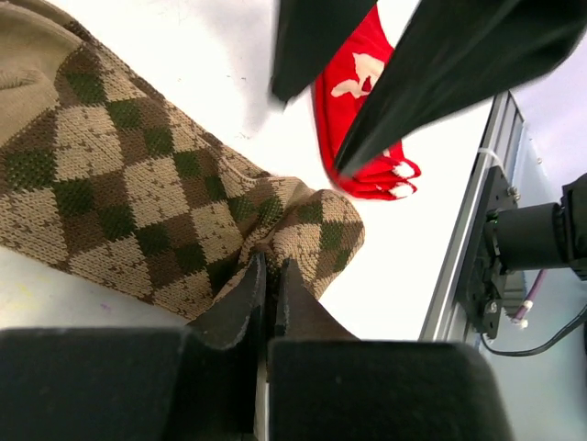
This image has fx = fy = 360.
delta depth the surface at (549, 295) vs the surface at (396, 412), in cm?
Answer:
46.2 cm
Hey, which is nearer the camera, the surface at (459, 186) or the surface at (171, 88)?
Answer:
The surface at (171, 88)
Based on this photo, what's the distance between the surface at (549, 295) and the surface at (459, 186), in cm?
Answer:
26.7 cm
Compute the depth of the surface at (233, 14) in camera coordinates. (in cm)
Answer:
19.8 cm
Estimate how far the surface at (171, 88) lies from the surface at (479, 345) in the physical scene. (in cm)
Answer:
32.6 cm
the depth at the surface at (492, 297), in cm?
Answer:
33.8 cm
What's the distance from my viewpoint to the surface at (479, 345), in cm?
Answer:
32.3 cm
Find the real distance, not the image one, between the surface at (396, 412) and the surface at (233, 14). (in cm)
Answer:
21.7 cm
